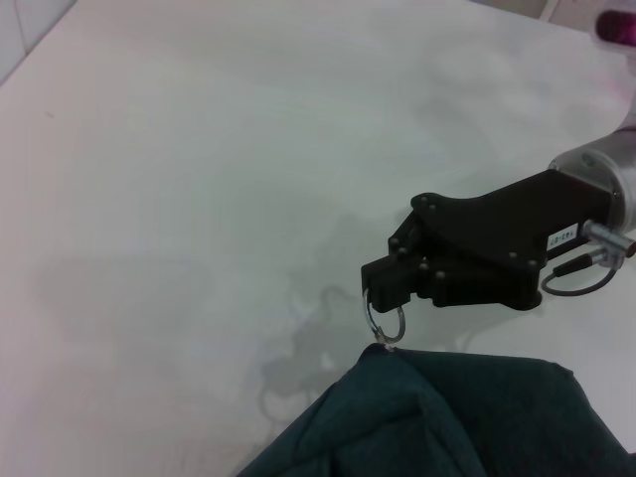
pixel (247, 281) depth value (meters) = 0.401
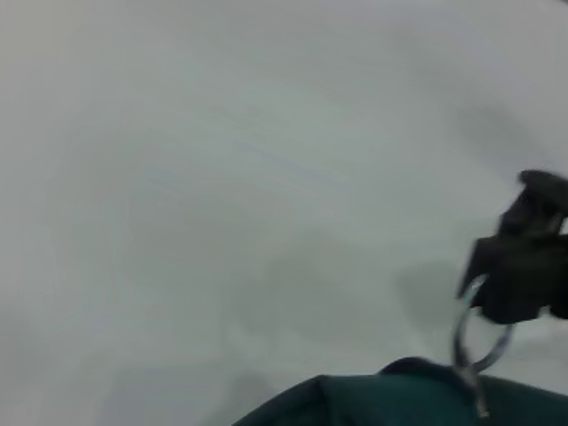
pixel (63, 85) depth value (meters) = 0.505
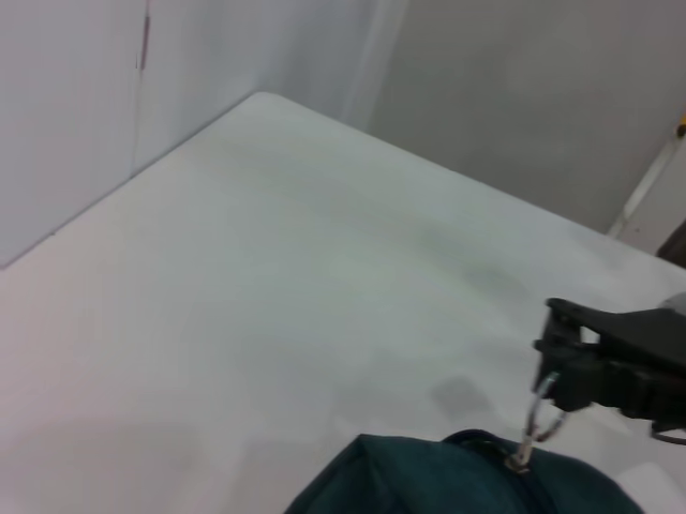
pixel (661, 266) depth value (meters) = 0.746
